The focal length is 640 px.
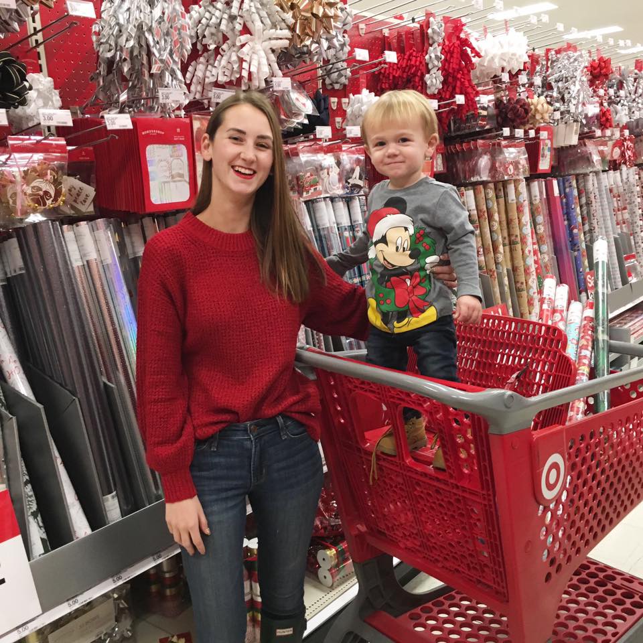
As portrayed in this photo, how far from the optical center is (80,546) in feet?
4.48

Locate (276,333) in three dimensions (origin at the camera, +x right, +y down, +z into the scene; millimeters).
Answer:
(-98, 27, 1384)

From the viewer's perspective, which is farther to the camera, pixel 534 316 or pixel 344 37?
pixel 534 316

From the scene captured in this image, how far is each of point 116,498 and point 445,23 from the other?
2526 millimetres

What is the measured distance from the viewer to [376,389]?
1.34 meters

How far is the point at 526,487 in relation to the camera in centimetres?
117

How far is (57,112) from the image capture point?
1474 millimetres

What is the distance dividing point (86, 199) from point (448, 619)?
4.97ft

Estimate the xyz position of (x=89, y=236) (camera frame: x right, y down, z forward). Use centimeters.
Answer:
(-60, -22, 165)

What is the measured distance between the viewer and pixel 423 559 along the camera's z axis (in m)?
1.44

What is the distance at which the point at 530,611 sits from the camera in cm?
123

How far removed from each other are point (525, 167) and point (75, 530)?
288 cm

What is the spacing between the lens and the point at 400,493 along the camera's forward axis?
1435mm

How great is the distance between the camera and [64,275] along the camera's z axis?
5.13 feet

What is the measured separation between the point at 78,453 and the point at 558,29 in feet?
12.2

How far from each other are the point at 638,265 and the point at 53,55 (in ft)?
13.7

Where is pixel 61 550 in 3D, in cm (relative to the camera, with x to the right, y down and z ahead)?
(-54, 48, 133)

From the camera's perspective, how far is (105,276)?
5.49 feet

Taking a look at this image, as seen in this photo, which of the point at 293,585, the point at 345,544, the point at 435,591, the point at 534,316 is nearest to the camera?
the point at 293,585

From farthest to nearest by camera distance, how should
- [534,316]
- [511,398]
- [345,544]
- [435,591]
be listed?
[534,316] → [345,544] → [435,591] → [511,398]

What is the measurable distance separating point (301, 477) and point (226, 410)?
0.24m

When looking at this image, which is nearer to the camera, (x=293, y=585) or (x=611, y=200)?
(x=293, y=585)

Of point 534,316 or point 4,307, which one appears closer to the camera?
point 4,307
